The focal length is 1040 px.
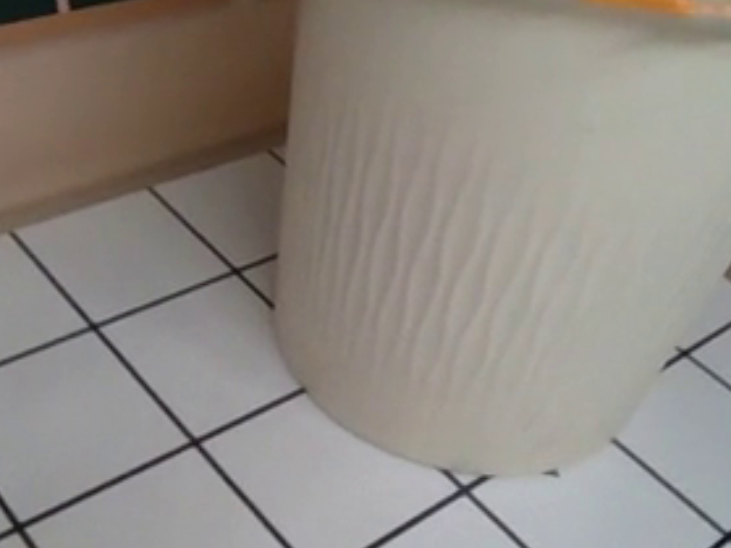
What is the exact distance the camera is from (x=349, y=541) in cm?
49.5

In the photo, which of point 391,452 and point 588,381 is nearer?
point 588,381

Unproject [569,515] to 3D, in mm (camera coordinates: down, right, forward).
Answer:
(125, 105, 535)

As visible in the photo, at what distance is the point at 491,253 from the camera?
1.441 feet

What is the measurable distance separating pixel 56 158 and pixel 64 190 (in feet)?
0.075

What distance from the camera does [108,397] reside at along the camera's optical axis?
0.538 metres

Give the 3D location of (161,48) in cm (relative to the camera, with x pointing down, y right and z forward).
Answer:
(-14.6, -13.4, 68.2)

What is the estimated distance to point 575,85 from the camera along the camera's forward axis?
0.379 metres

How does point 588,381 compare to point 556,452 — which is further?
point 556,452

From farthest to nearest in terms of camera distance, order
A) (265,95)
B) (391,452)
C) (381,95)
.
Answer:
(265,95) → (391,452) → (381,95)

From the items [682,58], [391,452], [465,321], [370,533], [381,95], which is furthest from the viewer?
[391,452]

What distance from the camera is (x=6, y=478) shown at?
485 mm

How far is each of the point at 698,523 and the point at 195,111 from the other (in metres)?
0.428

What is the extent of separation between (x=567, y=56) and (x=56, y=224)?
37.6 centimetres

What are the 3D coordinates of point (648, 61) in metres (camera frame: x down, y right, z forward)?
(-0.072, 0.097, 0.370)

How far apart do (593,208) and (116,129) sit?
0.384m

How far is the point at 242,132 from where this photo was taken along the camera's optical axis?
77.9cm

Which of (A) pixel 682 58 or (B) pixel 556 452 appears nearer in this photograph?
(A) pixel 682 58

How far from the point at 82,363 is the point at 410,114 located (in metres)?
0.247

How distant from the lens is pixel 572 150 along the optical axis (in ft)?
1.308

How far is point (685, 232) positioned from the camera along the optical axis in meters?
0.442

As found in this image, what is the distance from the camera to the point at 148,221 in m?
0.657

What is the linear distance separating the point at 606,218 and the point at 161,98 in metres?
0.379
